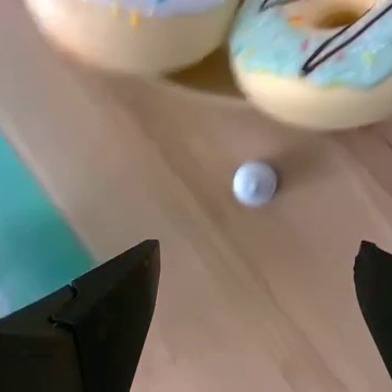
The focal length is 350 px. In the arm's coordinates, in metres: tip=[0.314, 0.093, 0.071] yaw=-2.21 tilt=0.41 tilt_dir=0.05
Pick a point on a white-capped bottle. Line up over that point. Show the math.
White-capped bottle: pixel (255, 183)
Where the gripper would land: (289, 232)
Offset right in the picture ≈ -0.008 m
Offset up in the picture ≈ 0.024 m
Picture right, in the arm's axes = (cos(yaw), sin(yaw)) = (cos(-2.21), sin(-2.21)) = (-0.597, -0.803)
Picture up, in the arm's axes = (-sin(yaw), cos(yaw)) = (0.803, -0.597)
Move = offset right × picture right + offset up × picture up = -0.008 × (-0.597, -0.803) + 0.024 × (0.803, -0.597) = (0.024, -0.008) m
New position = tip + move = (0.314, 0.093) + (0.024, -0.008) = (0.338, 0.085) m
Distance to move = √(0.024² + (-0.008)²) = 0.025 m
Lined up already (within 0.02 m)? 0.025 ≥ 0.02, so no
